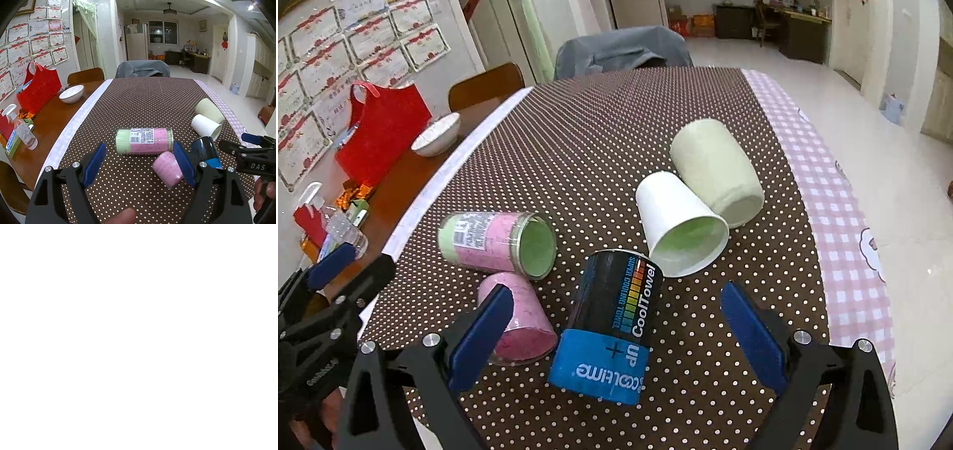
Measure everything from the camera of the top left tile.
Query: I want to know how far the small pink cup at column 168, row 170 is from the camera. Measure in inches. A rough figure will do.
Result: 7
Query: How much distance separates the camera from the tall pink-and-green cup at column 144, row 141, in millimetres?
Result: 229
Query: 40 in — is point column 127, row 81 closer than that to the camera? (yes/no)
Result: yes
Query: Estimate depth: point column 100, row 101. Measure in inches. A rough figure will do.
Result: 20
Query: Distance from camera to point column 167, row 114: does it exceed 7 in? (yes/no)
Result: yes
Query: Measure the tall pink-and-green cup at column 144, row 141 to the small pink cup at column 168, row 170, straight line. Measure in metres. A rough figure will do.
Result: 0.08
